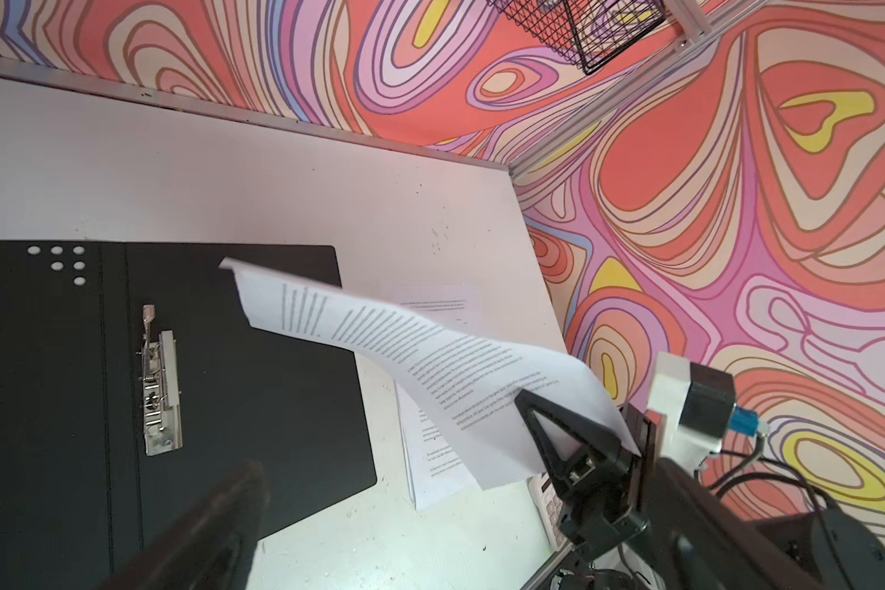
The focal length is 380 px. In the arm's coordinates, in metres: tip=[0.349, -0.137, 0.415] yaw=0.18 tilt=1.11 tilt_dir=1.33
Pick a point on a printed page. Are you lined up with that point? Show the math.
Printed page: at (463, 375)
Going straight down, the gripper lands at: (176, 494)
Error right in the image: about 0.152 m
Error up in the image: about 0.080 m
Image right, in the arm's axes = (cos(yaw), sin(yaw)) = (cos(0.18), sin(0.18)) = (0.984, 0.179)
Image up, in the arm's axes = (-sin(yaw), cos(yaw)) = (-0.179, 0.984)
Move = error right * image right + error up * image up = 0.152 * (0.984, 0.179) + 0.080 * (-0.179, 0.984) = (0.135, 0.106) m
New position = tip + move = (0.349, -0.137) + (0.135, 0.106) = (0.484, -0.031) m
Length of the move = sqrt(0.135^2 + 0.106^2) = 0.172 m
Lined up (within 0.02 m)? 0.172 >= 0.02, so no
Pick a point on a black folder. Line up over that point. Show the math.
Black folder: at (36, 494)
Going straight down, the gripper lands at: (176, 494)
Error right in the image: about -0.097 m
Error up in the image: about 0.000 m
Image right, in the arm's axes = (cos(yaw), sin(yaw)) = (cos(0.18), sin(0.18)) = (0.984, 0.179)
Image up, in the arm's axes = (-sin(yaw), cos(yaw)) = (-0.179, 0.984)
Move = error right * image right + error up * image up = -0.097 * (0.984, 0.179) + 0.000 * (-0.179, 0.984) = (-0.095, -0.017) m
New position = tip + move = (0.349, -0.137) + (-0.095, -0.017) = (0.254, -0.154) m
Length of the move = sqrt((-0.095)^2 + (-0.017)^2) = 0.097 m
Already lined up (within 0.02 m)? 0.097 >= 0.02, so no
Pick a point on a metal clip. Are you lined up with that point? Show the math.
Metal clip: at (162, 429)
Going straight down, the gripper lands at: (176, 494)
Error right in the image: about -0.026 m
Error up in the image: about 0.051 m
Image right, in the arm's axes = (cos(yaw), sin(yaw)) = (cos(0.18), sin(0.18)) = (0.984, 0.179)
Image up, in the arm's axes = (-sin(yaw), cos(yaw)) = (-0.179, 0.984)
Move = error right * image right + error up * image up = -0.026 * (0.984, 0.179) + 0.051 * (-0.179, 0.984) = (-0.035, 0.046) m
New position = tip + move = (0.349, -0.137) + (-0.035, 0.046) = (0.314, -0.091) m
Length of the move = sqrt((-0.035)^2 + 0.046^2) = 0.058 m
Lined up (within 0.02 m)? 0.058 >= 0.02, so no
